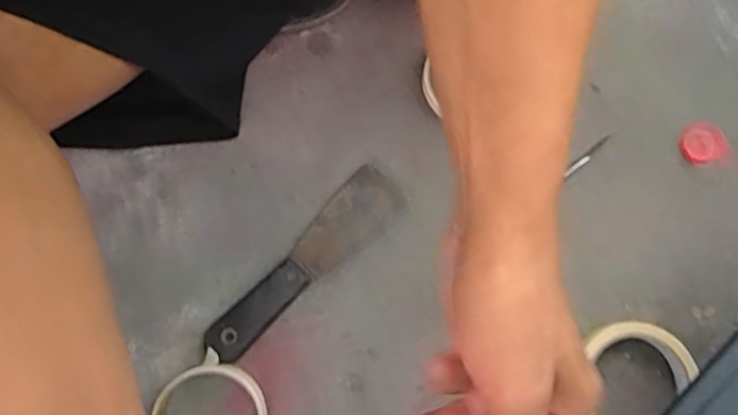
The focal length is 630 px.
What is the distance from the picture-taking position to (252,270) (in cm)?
51.5

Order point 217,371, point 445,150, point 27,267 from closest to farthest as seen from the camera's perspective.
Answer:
point 27,267
point 217,371
point 445,150

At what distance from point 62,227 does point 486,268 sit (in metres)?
0.189

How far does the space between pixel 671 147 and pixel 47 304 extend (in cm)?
49.0

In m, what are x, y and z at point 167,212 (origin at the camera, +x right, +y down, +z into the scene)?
(-0.168, 0.004, 0.525)

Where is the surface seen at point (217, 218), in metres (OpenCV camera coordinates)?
(-0.126, 0.009, 0.524)

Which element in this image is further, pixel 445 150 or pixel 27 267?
pixel 445 150

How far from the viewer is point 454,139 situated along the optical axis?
293mm

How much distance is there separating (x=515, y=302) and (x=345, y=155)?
29.1 cm

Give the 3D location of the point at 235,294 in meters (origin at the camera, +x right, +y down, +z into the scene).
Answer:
(-0.108, 0.070, 0.511)

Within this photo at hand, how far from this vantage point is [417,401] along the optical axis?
1.627ft

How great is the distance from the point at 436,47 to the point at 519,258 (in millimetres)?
105

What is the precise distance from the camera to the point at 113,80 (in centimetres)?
40.9

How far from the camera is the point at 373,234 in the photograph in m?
0.515

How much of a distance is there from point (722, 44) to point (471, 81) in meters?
0.389

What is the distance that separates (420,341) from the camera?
503 mm

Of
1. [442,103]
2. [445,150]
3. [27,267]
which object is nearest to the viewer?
[27,267]

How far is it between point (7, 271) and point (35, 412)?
0.060 metres

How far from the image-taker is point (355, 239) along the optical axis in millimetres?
513

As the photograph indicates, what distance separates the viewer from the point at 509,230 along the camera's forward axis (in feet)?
0.890

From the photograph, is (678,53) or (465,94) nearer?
(465,94)

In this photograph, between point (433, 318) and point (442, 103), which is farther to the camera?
point (433, 318)

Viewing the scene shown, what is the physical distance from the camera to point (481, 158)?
11.06 inches
